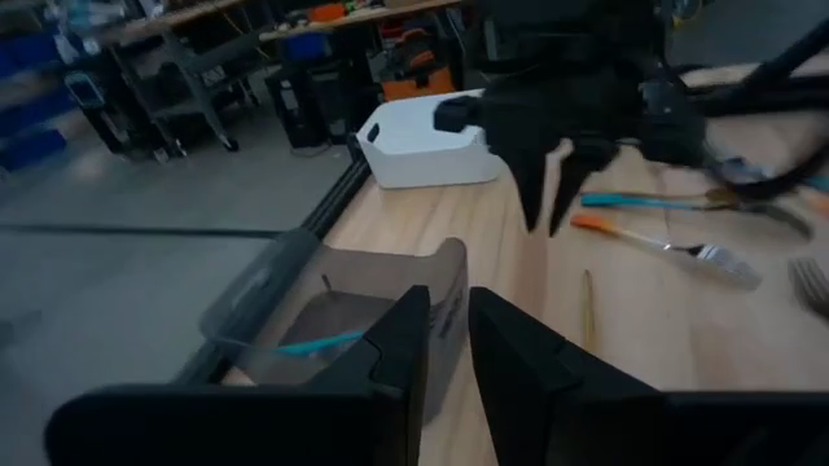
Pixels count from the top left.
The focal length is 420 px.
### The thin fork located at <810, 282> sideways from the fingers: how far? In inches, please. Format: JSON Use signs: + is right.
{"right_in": 11.8}

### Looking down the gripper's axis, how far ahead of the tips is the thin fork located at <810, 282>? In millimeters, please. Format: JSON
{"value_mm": 200}

